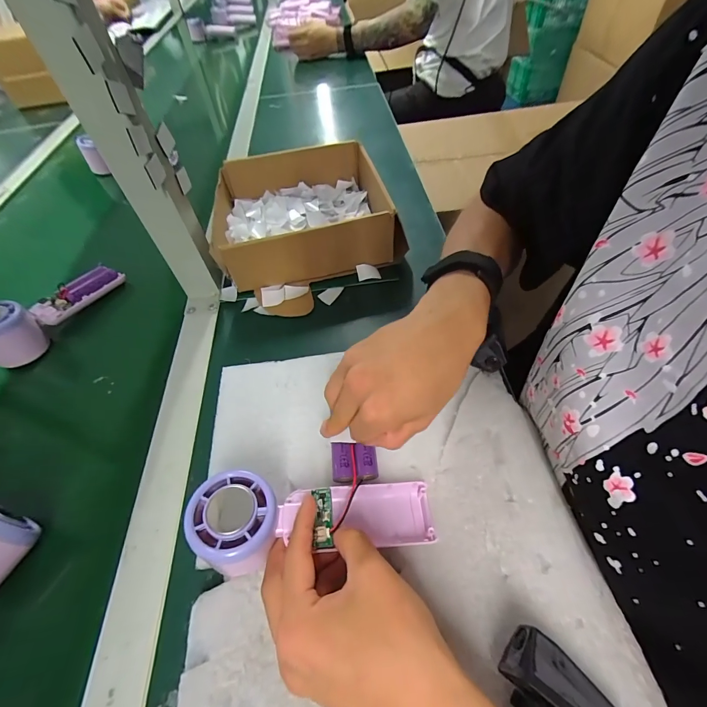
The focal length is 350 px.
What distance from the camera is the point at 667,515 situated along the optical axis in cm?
18.1

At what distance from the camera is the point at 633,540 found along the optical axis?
0.661 feet

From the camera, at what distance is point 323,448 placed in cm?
30.5

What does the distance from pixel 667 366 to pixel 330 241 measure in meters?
0.32

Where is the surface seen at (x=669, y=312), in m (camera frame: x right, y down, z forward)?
(0.161, -0.021, 0.181)

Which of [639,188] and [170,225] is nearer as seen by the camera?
[639,188]

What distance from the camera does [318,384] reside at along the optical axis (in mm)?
341

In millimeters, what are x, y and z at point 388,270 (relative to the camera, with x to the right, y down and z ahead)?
(45, -107, 456)

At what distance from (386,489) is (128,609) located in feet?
0.67

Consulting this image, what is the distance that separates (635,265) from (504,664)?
0.23 meters

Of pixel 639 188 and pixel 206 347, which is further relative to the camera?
pixel 206 347

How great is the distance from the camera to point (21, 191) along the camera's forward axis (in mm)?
674

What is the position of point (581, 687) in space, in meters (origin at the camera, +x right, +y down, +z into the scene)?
(0.118, 0.173, 0.183)

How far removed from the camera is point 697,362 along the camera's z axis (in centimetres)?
16.9

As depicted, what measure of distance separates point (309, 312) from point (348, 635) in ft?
1.01

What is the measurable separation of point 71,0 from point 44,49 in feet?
0.12

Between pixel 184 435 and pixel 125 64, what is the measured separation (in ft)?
1.05

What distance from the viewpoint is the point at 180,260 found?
40.8cm

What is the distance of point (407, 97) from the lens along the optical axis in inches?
41.92

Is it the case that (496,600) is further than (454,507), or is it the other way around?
(454,507)

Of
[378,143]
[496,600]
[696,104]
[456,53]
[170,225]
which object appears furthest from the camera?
[456,53]

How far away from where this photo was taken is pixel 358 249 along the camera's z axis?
424 mm

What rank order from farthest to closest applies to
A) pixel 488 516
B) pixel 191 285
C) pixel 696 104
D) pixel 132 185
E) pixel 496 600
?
1. pixel 191 285
2. pixel 132 185
3. pixel 488 516
4. pixel 496 600
5. pixel 696 104
